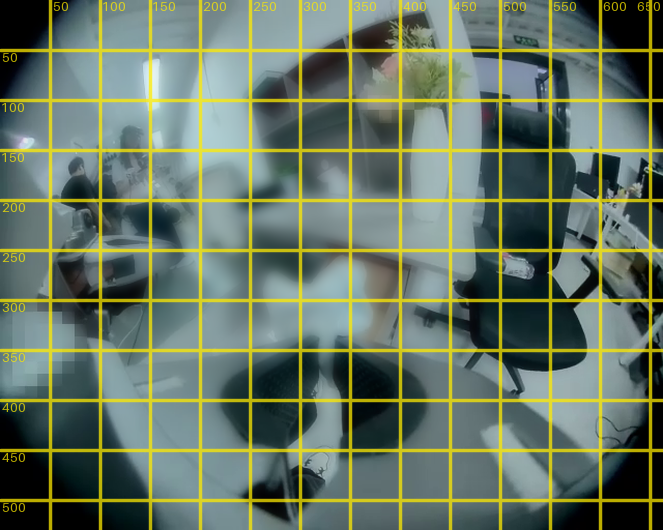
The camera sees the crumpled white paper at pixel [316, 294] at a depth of 10.9 centimetres.
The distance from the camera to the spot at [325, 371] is 10.1 centimetres.
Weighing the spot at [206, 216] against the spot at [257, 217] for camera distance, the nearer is the spot at [257, 217].
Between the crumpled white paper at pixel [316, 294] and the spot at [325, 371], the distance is 5.8 centimetres.
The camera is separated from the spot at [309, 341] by 9.7 centimetres.
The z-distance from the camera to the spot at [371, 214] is 35.6 centimetres.
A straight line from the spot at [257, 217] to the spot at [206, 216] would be 95.6 centimetres long.
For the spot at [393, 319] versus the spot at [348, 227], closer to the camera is the spot at [393, 319].
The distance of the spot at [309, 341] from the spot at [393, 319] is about 22.6 centimetres.
